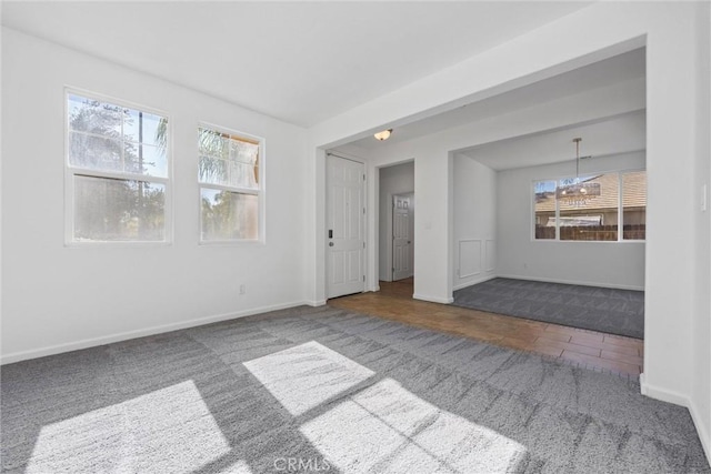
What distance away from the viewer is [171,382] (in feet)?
6.97

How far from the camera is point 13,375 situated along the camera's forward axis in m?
2.20

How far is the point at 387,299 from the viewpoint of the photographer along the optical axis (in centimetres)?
496

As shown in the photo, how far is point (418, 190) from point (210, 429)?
434cm

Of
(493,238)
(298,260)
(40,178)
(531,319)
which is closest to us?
(40,178)

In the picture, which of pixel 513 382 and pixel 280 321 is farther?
pixel 280 321

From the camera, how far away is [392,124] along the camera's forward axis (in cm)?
352

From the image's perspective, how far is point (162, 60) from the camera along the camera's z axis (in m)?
2.79

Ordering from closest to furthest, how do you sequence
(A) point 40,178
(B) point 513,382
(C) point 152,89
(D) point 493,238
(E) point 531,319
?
(B) point 513,382, (A) point 40,178, (C) point 152,89, (E) point 531,319, (D) point 493,238

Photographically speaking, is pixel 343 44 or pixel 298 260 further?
pixel 298 260

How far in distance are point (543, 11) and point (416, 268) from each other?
11.9ft

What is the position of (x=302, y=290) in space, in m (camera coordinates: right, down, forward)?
(-0.80, 0.81, 4.54)

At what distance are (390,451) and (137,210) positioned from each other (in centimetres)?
315

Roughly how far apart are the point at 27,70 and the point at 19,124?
46 centimetres

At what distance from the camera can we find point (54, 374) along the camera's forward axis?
7.28 ft

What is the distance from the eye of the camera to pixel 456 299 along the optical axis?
488cm

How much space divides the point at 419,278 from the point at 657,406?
3316mm

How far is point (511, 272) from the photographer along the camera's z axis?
283 inches

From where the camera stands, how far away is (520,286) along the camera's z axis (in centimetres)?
599

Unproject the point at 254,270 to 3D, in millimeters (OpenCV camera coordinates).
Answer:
(-1331, 441, 3945)

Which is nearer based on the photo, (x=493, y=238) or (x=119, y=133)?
(x=119, y=133)

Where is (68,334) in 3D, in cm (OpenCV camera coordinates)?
(-255, 87, 264)

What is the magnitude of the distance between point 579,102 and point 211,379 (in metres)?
4.59
